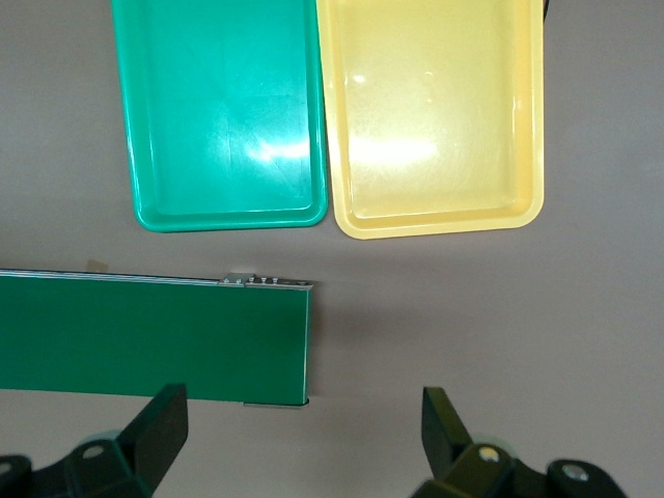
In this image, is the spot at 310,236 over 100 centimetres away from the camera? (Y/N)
N.
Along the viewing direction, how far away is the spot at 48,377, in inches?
Roughly 19.9 inches from the viewpoint.
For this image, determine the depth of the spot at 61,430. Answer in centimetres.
Approximately 59.4 centimetres.
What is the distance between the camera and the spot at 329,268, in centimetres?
Its depth is about 54.8 centimetres.
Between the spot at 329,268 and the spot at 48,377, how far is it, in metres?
Straight line: 0.385 metres.
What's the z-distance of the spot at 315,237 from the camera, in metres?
I'd say 0.542 metres.
